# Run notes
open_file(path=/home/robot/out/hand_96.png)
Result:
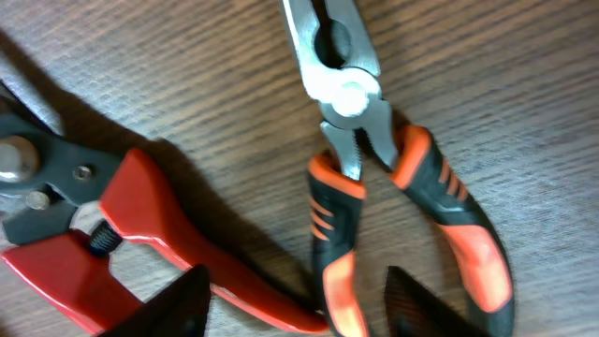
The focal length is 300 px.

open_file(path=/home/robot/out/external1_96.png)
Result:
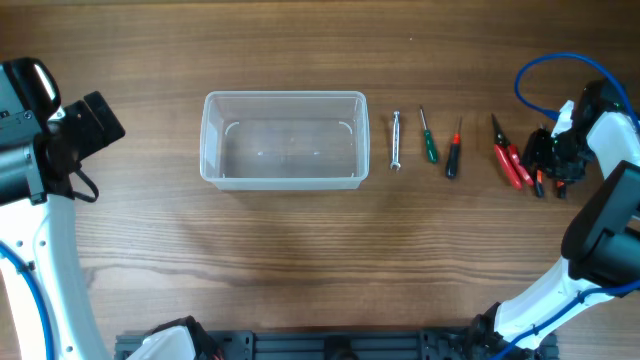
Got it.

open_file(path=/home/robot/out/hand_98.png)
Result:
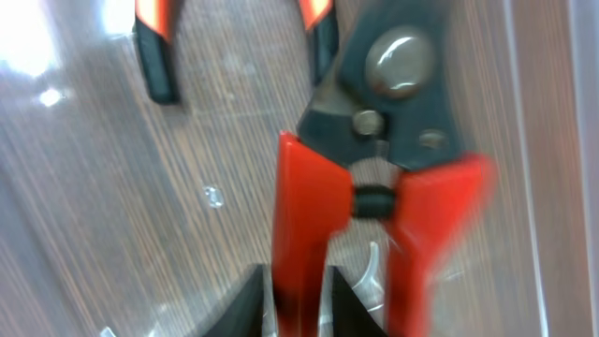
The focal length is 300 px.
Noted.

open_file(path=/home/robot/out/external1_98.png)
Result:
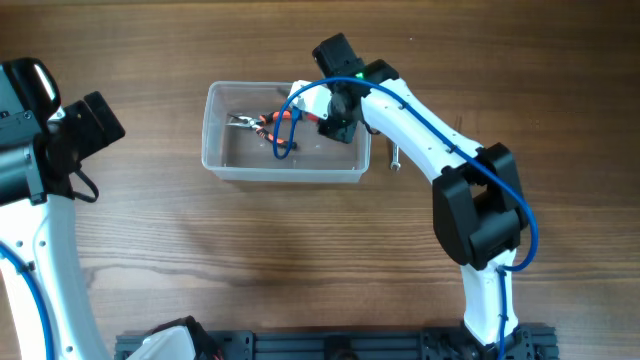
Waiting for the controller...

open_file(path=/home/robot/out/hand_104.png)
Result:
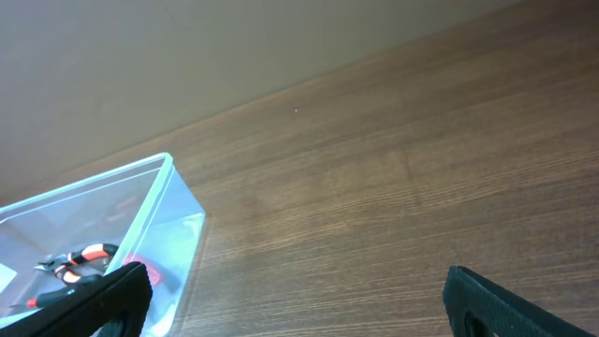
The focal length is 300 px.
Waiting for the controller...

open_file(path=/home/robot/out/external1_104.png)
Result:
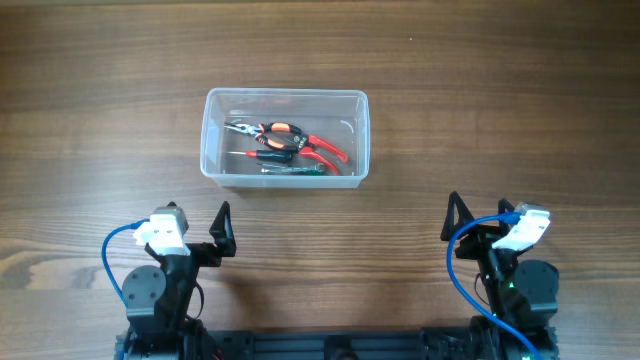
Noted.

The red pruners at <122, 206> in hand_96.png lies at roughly 3.8in from the camera.
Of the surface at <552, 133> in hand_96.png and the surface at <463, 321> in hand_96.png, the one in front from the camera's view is the surface at <463, 321> in hand_96.png.
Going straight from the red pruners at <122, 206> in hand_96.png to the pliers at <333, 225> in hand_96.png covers 2.7in.
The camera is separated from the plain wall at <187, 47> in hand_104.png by 22.4in.
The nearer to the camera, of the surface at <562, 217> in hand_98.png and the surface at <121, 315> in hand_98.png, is the surface at <121, 315> in hand_98.png.
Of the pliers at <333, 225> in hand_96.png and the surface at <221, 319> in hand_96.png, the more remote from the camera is the surface at <221, 319> in hand_96.png.
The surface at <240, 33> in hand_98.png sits 5.4in from the camera.
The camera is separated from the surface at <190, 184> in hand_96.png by 4.2in.
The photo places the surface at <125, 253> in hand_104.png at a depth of 9.7in.
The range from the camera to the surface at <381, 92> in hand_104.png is 18.5in.
